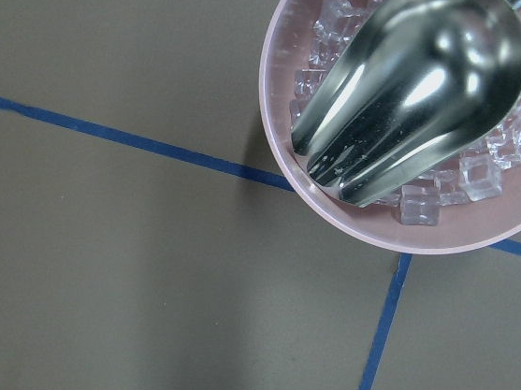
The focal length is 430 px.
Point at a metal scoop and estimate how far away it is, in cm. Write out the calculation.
Location: (416, 86)
Endpoints: (372, 14), (488, 131)
Apparent span = √((488 - 372)² + (131 - 14)²) = 165 px
True span ≈ 9.8 cm
Distance = focal length × true span / apparent span = 430 × 9.8 / 165 = 25.5 cm
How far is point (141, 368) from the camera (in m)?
0.370
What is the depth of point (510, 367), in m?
0.351
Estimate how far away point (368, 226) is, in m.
0.284
